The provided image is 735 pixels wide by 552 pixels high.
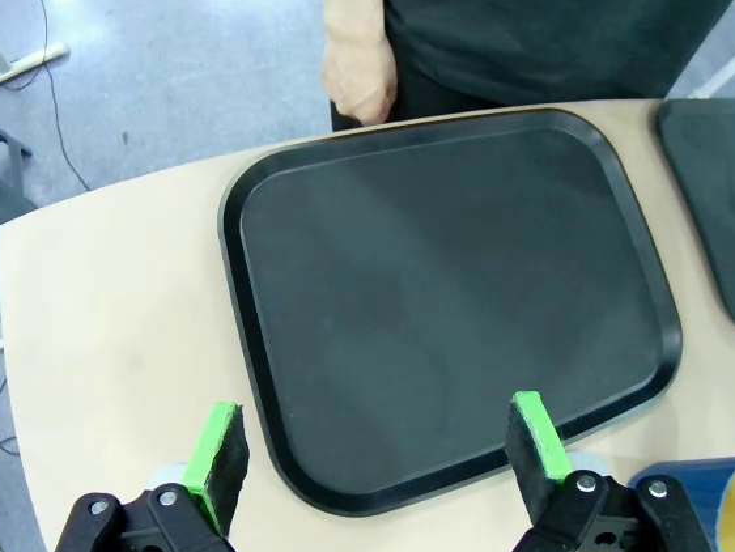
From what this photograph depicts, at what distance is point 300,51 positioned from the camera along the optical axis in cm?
143.0

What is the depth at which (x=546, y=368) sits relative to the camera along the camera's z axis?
0.335 metres

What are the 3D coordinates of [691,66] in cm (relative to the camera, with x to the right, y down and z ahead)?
(150.8, -98.8, 169.1)

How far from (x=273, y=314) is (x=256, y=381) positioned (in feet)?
0.161

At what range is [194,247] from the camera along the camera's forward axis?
32.9 centimetres

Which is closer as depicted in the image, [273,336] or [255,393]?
[255,393]

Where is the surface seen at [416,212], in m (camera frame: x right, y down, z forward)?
(0.037, -0.048, 0.355)

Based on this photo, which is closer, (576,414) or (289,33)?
(576,414)

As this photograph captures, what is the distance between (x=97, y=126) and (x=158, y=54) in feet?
1.064

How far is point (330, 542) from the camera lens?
0.945 ft

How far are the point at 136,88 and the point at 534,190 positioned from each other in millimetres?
1411

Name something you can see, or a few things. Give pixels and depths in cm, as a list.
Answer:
- dark blue mug (719, 487): 21.9 cm

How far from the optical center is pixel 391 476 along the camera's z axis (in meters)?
0.303

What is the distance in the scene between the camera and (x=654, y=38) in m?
0.354

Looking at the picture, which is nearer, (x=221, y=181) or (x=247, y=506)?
(x=247, y=506)

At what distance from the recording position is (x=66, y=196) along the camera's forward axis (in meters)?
1.218

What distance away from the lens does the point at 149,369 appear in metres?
0.303

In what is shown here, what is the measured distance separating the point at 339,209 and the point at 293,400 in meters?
0.141
